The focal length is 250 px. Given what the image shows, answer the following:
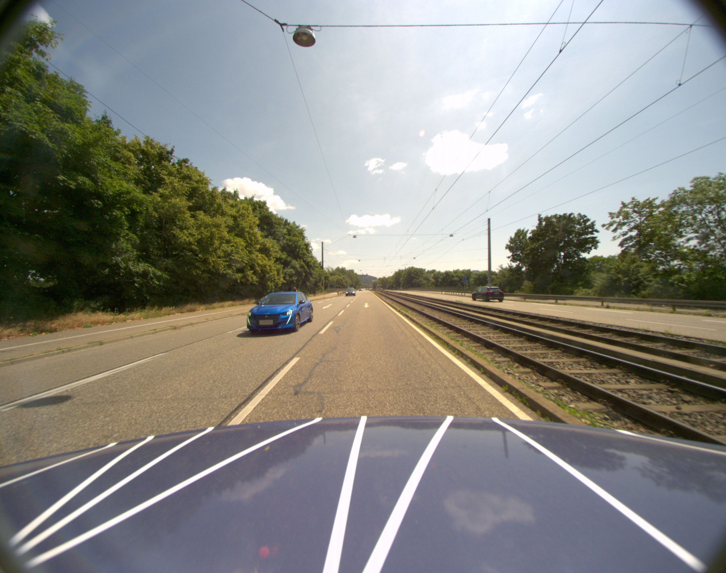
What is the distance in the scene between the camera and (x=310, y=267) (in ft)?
133

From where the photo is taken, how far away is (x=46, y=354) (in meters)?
6.98

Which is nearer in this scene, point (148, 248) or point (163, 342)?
point (163, 342)

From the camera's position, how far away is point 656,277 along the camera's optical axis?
2275cm

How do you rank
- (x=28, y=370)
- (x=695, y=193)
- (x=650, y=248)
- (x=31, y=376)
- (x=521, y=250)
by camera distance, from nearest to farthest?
(x=31, y=376) < (x=28, y=370) < (x=695, y=193) < (x=650, y=248) < (x=521, y=250)

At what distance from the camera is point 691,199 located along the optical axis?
1868cm

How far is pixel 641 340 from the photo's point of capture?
22.9 feet

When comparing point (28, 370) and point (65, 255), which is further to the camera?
point (65, 255)

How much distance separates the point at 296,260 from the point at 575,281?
34877 millimetres

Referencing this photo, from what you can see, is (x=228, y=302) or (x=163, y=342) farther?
(x=228, y=302)

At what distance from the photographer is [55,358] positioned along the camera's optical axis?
6789 millimetres

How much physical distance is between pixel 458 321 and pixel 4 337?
1634 centimetres

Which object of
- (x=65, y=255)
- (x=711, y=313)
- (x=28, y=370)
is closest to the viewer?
(x=28, y=370)

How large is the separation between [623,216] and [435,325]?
2988cm

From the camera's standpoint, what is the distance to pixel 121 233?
11.3 metres

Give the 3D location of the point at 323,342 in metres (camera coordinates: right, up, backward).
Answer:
(-1.27, -1.63, -7.88)

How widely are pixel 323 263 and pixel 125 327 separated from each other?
48417 mm

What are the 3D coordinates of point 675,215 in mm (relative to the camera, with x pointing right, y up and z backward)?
(23844, 5684, -19550)

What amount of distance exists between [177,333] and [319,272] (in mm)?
37519

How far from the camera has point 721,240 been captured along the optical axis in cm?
1679

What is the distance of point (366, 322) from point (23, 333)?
12321 millimetres

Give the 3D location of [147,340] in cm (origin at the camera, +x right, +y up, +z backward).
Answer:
(-802, -188, -944)

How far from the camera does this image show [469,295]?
1672 inches
